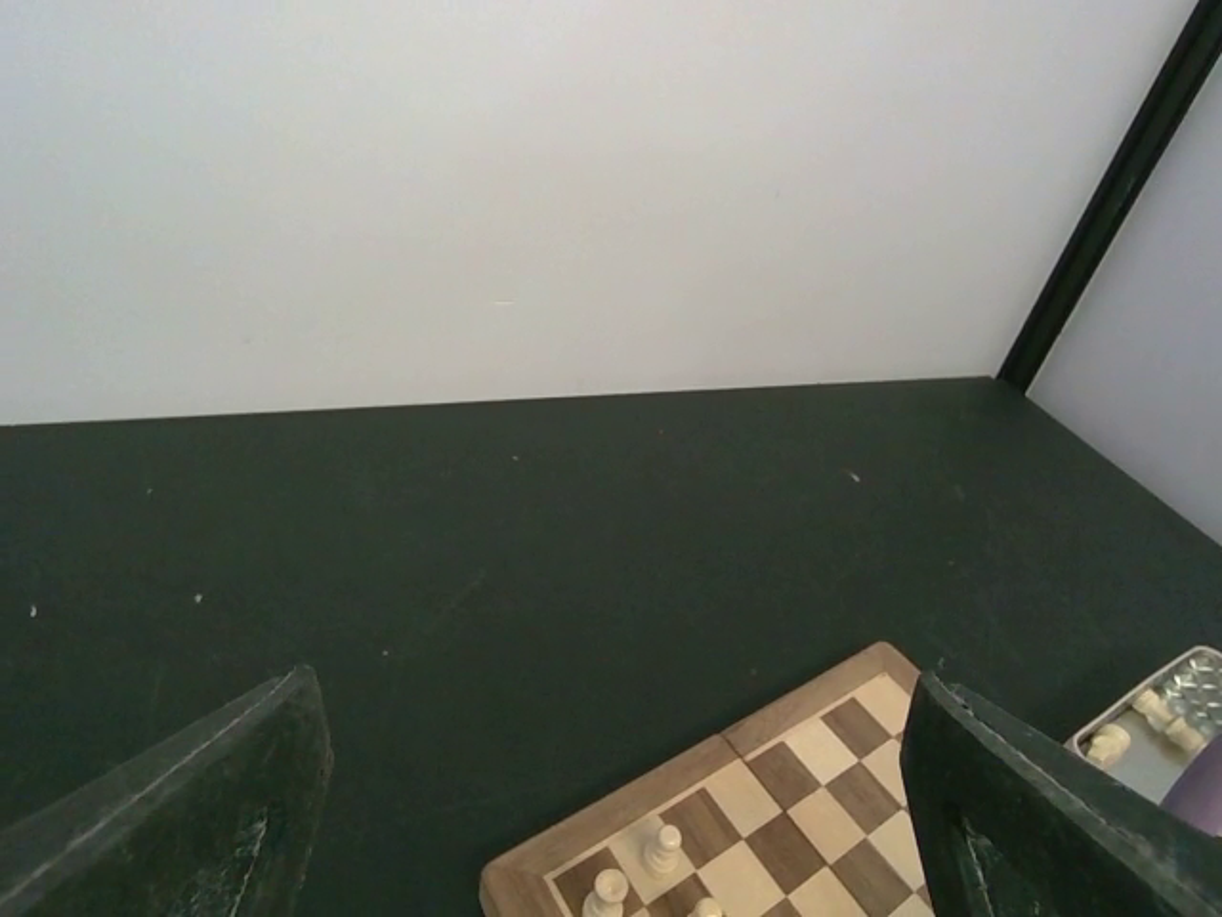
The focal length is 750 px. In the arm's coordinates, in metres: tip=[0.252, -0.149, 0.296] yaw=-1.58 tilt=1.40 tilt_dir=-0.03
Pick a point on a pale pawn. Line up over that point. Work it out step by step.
Pale pawn: pixel (613, 879)
Where the gripper would land: below the picture
Offset right in the picture ≈ 0.037 m
Offset up in the picture ≈ 0.093 m
Picture right, in the arm's axes = (cos(yaw), sin(yaw)) = (cos(-1.58), sin(-1.58)) = (-0.009, -1.000)
Picture up, in the arm's axes = (-sin(yaw), cos(yaw)) = (1.000, -0.009)
Move = offset right · picture right + offset up · picture up = 0.037 · (-0.009, -1.000) + 0.093 · (1.000, -0.009) = (0.093, -0.038) m
New position = tip + move = (0.252, -0.149) + (0.093, -0.038) = (0.345, -0.187) m
Distance to move = √(0.093² + (-0.038)²) = 0.100 m
Lined up to begin with (within 0.02 m)? 0.100 ≥ 0.02, so no
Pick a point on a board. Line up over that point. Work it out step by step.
Board: pixel (787, 803)
Where the gripper would land: below the picture
Offset right in the picture ≈ 0.130 m
Offset up in the picture ≈ 0.152 m
Picture right, in the arm's axes = (cos(yaw), sin(yaw)) = (cos(-1.58), sin(-1.58)) = (-0.009, -1.000)
Picture up, in the arm's axes = (-sin(yaw), cos(yaw)) = (1.000, -0.009)
Move = offset right · picture right + offset up · picture up = 0.130 · (-0.009, -1.000) + 0.152 · (1.000, -0.009) = (0.151, -0.131) m
New position = tip + move = (0.252, -0.149) + (0.151, -0.131) = (0.403, -0.280) m
Distance to move = √(0.151² + (-0.131)²) = 0.200 m
Lined up to begin with (within 0.02 m)? 0.200 ≥ 0.02, so no
